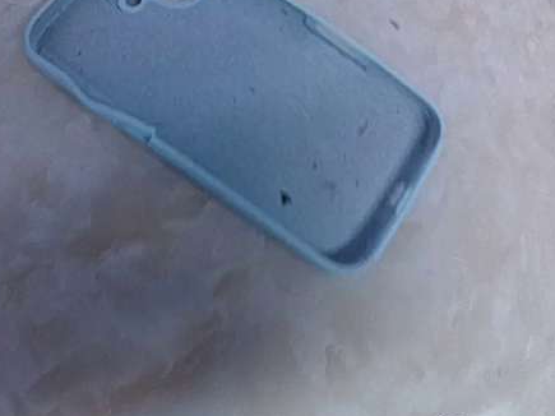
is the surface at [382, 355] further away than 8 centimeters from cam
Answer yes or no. Yes
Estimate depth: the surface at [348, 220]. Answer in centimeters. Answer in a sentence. The camera sees the surface at [348, 220] at a depth of 15.5 centimeters.
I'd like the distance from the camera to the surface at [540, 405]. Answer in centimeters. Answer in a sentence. Measured from the camera, the surface at [540, 405] is 15.9 centimeters away.
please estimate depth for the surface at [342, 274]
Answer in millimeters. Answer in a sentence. Relative to the camera, the surface at [342, 274] sits at a depth of 154 millimeters.
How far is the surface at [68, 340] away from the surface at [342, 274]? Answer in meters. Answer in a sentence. The actual distance between the surface at [68, 340] and the surface at [342, 274] is close to 0.096 meters.
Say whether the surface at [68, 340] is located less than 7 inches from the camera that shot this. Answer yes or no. Yes
